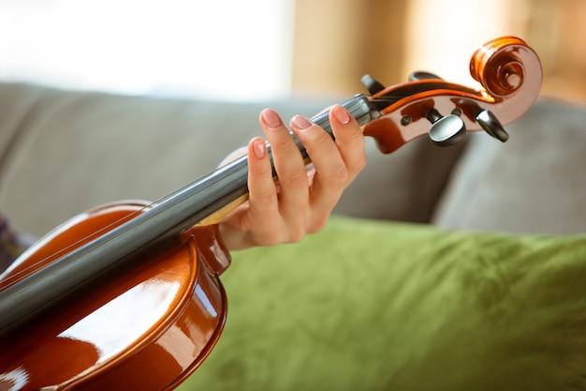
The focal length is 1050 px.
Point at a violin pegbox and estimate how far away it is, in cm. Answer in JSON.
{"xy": [458, 100], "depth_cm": 64.3}
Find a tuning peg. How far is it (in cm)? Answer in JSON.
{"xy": [446, 127], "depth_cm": 59.7}
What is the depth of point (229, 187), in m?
0.634
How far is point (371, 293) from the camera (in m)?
0.762
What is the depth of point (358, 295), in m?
0.765
